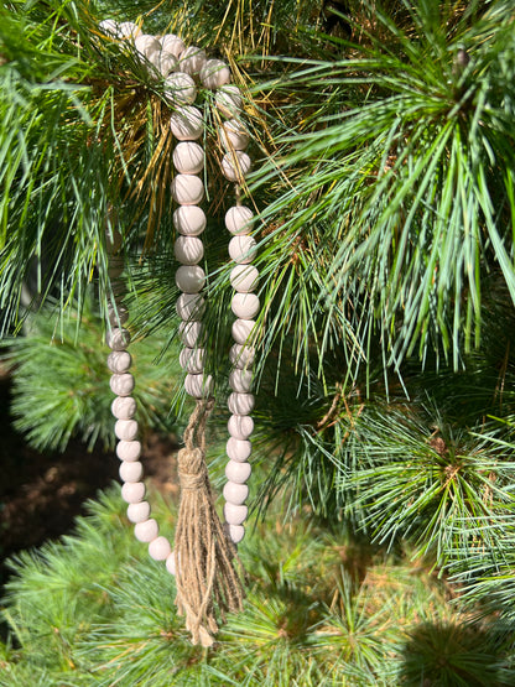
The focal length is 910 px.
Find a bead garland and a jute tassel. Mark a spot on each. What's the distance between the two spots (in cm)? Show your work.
Bead garland: pixel (190, 282), depth ≈ 44.4 cm
Jute tassel: pixel (202, 540), depth ≈ 48.4 cm
Difference across the image ≈ 13.5 cm
Depth difference = 48.4 − 44.4 = 4.0 cm
Total distance = √(difference across the image² + depth difference²) = √(13.5² + 4.0²) = 14.1 cm
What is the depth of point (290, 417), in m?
0.564
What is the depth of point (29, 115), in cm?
37.7
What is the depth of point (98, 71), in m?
0.393
